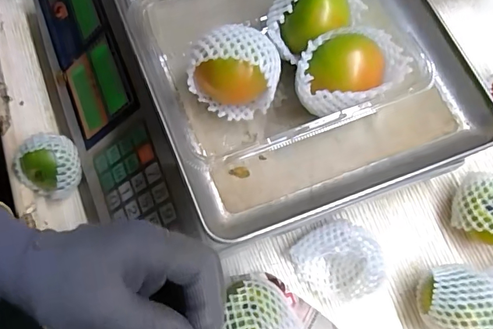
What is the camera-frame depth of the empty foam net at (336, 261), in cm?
38.7
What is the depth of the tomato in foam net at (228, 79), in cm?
30.4
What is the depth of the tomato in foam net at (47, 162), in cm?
40.6
